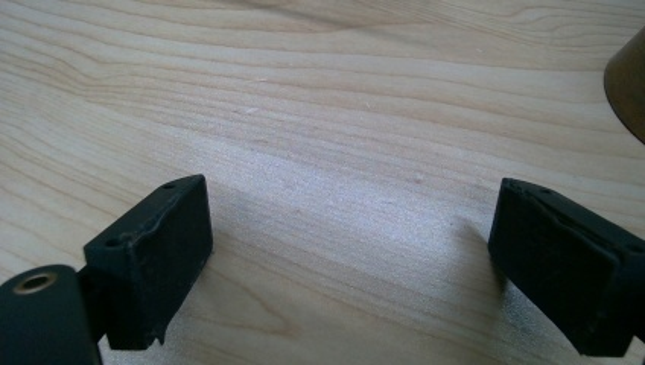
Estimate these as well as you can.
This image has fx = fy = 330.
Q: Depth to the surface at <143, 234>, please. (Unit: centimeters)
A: 6.1 cm
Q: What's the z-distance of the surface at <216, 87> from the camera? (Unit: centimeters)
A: 12.8 cm
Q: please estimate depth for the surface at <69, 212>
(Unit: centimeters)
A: 10.6 cm
